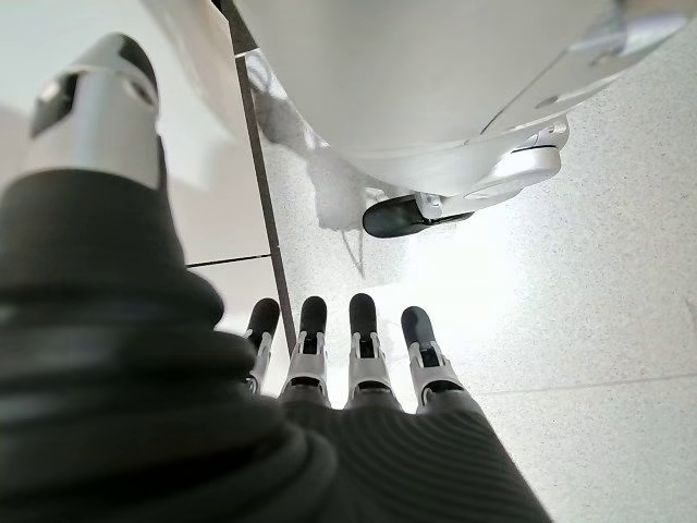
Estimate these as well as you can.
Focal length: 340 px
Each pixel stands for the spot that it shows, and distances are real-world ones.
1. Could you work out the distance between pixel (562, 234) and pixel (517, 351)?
19.3cm
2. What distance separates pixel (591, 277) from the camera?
52.4cm
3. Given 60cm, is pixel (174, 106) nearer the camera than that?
yes
